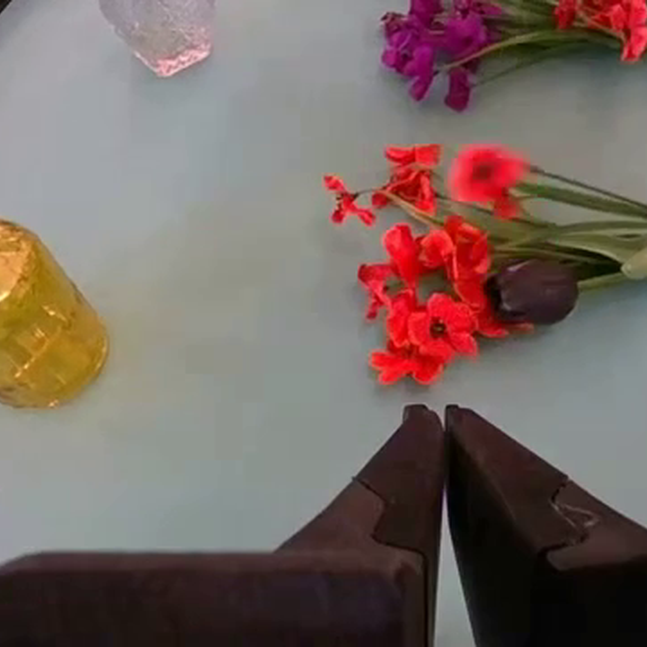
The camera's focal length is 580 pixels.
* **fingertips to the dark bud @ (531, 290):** 190 millimeters
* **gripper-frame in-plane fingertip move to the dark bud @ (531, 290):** right by 58 millimeters, then down by 24 millimeters
